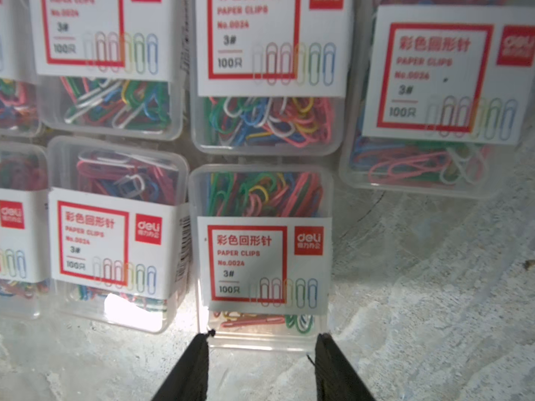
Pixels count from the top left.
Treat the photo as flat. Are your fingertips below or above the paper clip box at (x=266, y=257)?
Below.
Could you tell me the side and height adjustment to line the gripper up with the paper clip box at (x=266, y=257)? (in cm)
Right: 0.3 centimetres / up: 3.3 centimetres.
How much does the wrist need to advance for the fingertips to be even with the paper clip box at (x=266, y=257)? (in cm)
Approx. 1.1 centimetres.
